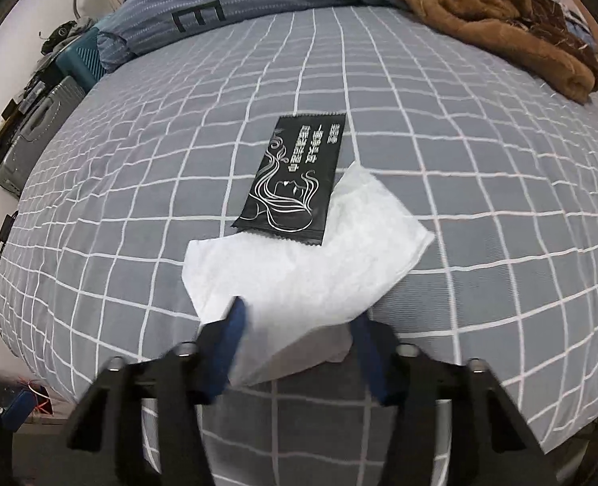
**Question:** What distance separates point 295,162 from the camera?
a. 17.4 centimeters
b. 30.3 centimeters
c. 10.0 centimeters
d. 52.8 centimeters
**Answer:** a

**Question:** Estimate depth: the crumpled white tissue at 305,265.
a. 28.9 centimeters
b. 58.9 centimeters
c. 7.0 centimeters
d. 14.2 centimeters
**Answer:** d

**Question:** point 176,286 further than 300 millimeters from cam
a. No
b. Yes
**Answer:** a

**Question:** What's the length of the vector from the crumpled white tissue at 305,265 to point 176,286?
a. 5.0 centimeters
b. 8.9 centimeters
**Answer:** b

